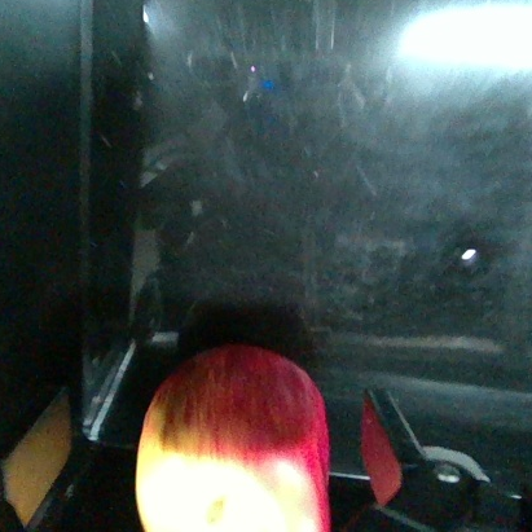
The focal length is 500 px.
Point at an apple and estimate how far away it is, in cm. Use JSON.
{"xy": [233, 453], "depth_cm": 15.7}
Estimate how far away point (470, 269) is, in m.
0.196
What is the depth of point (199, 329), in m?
0.213
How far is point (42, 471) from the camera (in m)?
0.130
